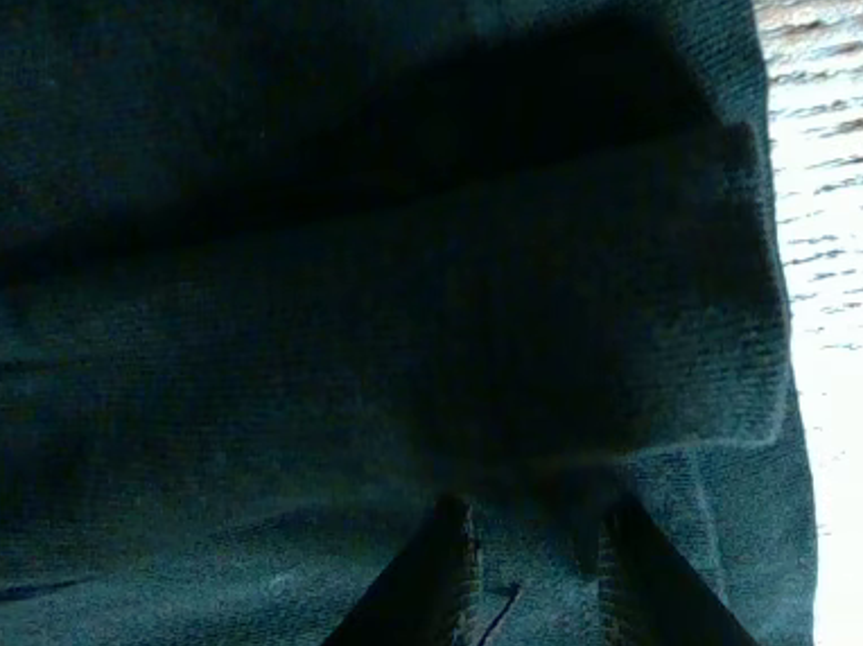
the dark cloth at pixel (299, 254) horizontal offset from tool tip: Left: 2.4 centimeters
